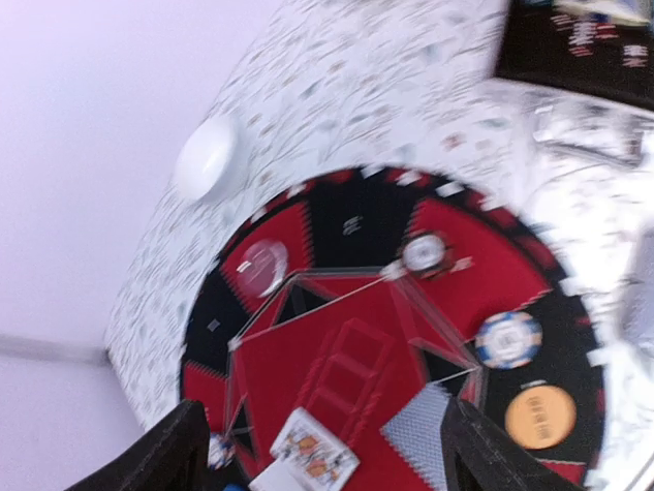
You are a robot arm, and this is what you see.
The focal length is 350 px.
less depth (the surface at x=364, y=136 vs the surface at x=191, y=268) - The surface at x=364, y=136
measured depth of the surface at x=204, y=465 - 8.7 centimeters
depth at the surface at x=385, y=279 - 30.9 centimeters
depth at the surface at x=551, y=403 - 20.4 centimeters
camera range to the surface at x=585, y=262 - 21.9 centimeters
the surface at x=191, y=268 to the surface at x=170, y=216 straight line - 12.1 centimeters
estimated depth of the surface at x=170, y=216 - 53.7 centimeters
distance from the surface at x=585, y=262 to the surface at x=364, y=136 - 24.8 centimeters
